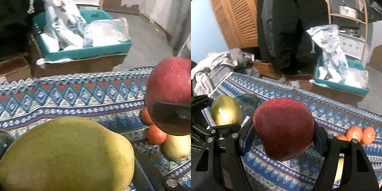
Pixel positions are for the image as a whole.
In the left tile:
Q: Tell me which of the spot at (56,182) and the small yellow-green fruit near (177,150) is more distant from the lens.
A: I'd go with the small yellow-green fruit near (177,150).
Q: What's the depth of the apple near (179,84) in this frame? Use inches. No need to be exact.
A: Approximately 5 in.
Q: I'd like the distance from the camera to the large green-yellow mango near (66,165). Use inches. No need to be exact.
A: I'd say 3 in.
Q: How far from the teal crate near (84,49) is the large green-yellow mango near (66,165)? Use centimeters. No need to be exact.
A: Somewhere around 50 cm.
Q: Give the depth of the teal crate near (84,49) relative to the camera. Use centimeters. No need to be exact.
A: I'd estimate 54 cm.
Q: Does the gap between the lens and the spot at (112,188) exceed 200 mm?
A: no
